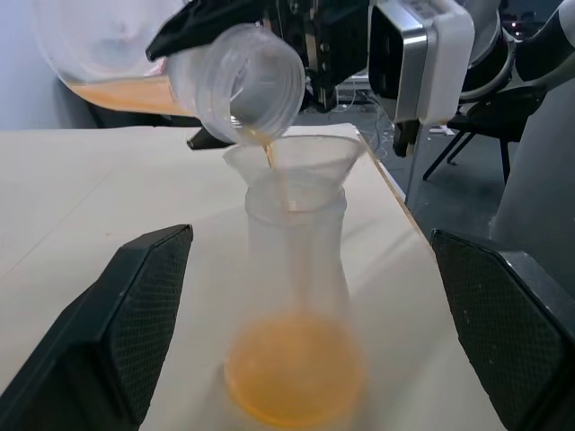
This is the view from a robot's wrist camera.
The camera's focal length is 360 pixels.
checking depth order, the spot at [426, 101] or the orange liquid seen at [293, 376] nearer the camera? the spot at [426, 101]
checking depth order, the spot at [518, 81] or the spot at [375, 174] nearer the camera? the spot at [518, 81]
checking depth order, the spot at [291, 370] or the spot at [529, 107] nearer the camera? the spot at [291, 370]
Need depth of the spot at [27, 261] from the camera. approximately 30.5 centimetres
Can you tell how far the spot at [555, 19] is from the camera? approximately 27.9 centimetres
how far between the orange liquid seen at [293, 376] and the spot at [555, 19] approximately 33.7 centimetres
